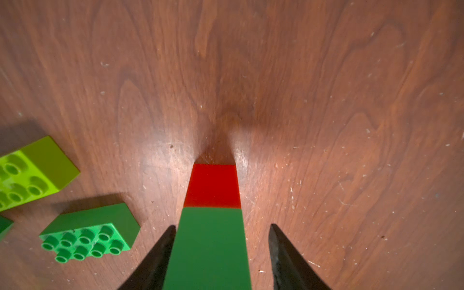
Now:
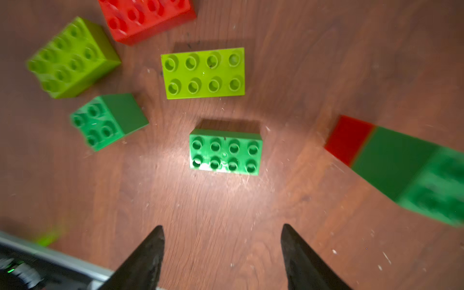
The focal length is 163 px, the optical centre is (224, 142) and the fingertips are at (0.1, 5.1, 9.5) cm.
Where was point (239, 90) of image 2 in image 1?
[52, 187]
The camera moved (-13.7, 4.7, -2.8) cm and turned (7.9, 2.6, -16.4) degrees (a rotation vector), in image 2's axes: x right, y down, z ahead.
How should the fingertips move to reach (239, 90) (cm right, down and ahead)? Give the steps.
Same point in image 1: (52, 187)
Lens distortion: small
Without the rotation = (52, 187) rotated by (-7.9, -2.6, 16.4) degrees = (21, 158)
Disparity in x = 21 - 239 = -218 px
Pixels from centre = 21 - 224 = -203 px
Depth = (focal length · move right - pixels from centre · move ahead) / disparity = (163 · (-13.7) - (-203) · (-2.8)) / (-218) = (-2233.1 - 568.4) / (-218) = -2801.5 / (-218) = 12.9 cm
Right of the camera ≈ 1.2 cm
Down from the camera ≈ -3.8 cm
From the fingertips = (right, down, depth) - fingertips = (1.2, -3.8, 12.9) - (0.1, 5.1, 9.5) = (1.1, -8.9, 3.4) cm
If I closed now, would that point be between the fingertips? no
